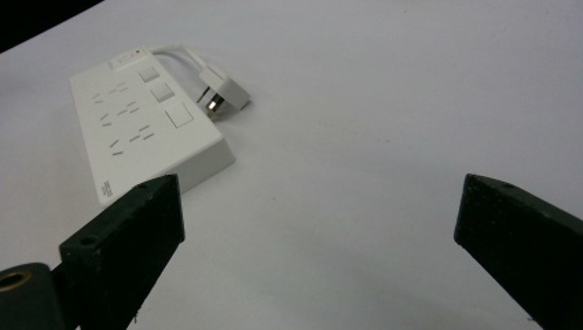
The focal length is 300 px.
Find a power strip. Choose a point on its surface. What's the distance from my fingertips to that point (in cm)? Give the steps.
Where the fingertips would meet: at (314, 182), depth: about 11.2 cm
Power strip: at (153, 136), depth: about 20.9 cm
Ahead = object depth - fingertip depth = 20.9 - 11.2 = 9.7 cm
Right of the fingertips: about -10.6 cm
Down from the fingertips: about -2.6 cm
Distance = sqrt(ahead^2 + right^2 + down^2) = sqrt(9.7^2 + (-10.6)^2 + (-2.6)^2) = 14.6 cm
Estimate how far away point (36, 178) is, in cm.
24.3
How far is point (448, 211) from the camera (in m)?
0.159
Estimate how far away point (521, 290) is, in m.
0.072
